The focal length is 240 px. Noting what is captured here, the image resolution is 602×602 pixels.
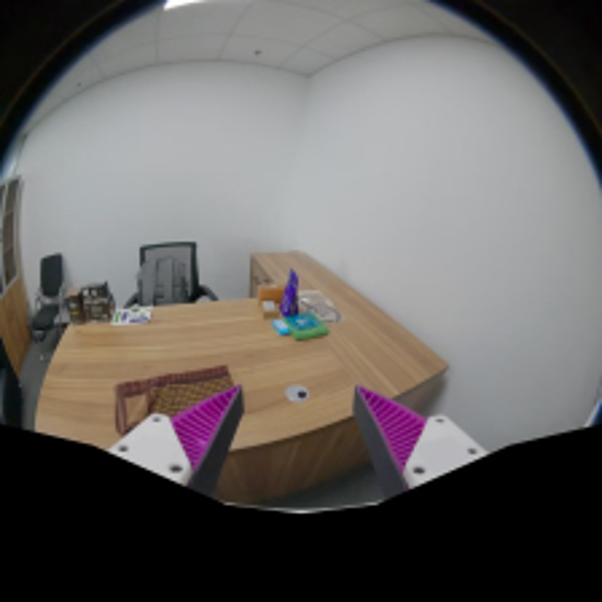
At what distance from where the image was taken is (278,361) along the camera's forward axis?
2.486 feet

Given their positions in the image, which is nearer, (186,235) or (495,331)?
(495,331)

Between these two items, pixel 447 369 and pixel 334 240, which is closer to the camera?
pixel 447 369

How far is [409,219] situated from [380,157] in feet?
1.408

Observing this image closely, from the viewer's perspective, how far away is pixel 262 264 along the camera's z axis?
1601 millimetres

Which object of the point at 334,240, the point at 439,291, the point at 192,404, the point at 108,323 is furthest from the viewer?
the point at 334,240

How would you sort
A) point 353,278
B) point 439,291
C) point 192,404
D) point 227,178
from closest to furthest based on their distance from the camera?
point 192,404 → point 439,291 → point 353,278 → point 227,178

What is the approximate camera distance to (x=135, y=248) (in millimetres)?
1601

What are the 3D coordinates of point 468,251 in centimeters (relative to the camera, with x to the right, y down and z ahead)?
(68.4, -19.9, 76.4)

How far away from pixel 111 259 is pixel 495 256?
2.547m

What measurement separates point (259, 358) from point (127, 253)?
1.689 meters

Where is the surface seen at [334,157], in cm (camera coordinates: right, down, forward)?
(24.0, -103.4, 146.7)

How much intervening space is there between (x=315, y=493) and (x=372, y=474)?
353 mm

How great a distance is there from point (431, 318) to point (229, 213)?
1755mm

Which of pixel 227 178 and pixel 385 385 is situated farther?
pixel 227 178

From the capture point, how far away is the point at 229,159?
5.518ft

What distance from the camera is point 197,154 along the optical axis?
152.9 centimetres

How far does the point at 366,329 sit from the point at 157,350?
2.819ft

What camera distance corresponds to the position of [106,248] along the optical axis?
1.443 metres

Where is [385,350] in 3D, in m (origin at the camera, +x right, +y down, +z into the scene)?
(0.338, 0.203, 0.888)

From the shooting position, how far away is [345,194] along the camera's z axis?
4.720 ft

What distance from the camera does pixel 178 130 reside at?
1.339 metres

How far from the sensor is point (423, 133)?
0.804m
